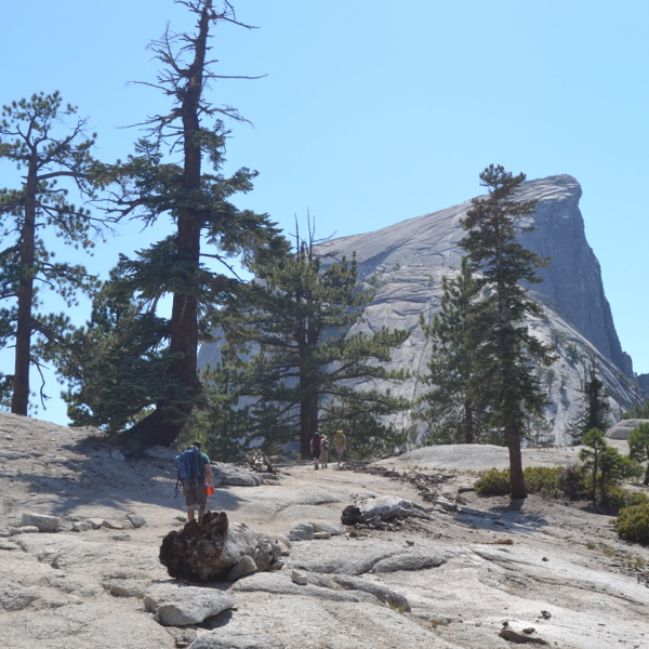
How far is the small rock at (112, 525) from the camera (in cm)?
1344.5
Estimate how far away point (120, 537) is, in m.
12.53
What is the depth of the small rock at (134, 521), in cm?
1427.3
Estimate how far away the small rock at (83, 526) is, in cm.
1286.7
